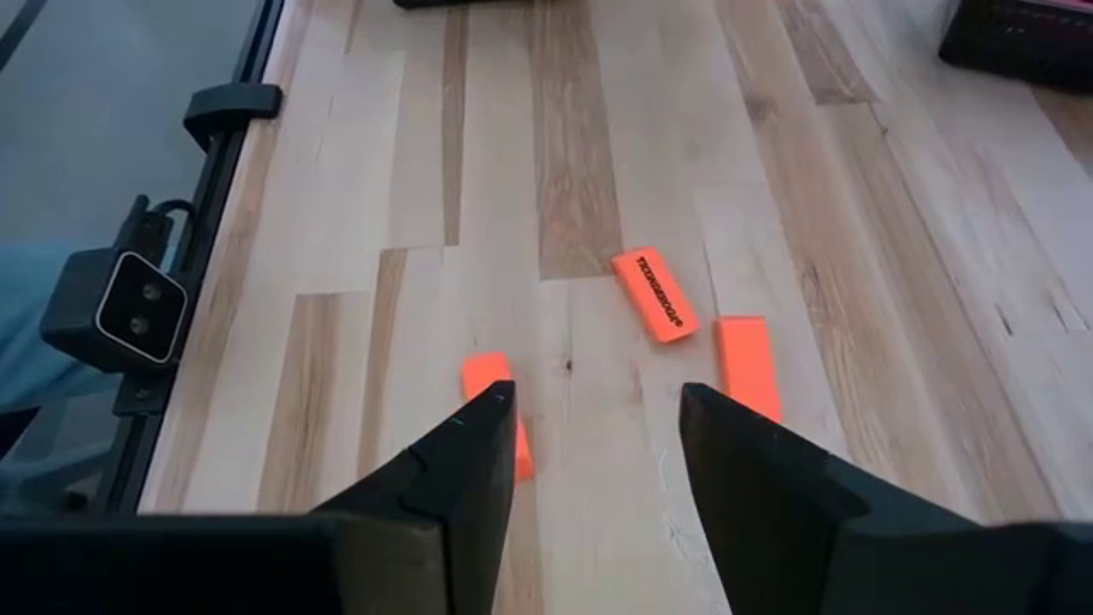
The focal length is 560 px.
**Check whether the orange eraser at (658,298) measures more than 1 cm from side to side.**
Yes

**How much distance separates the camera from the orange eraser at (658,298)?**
Its depth is about 27.2 cm.

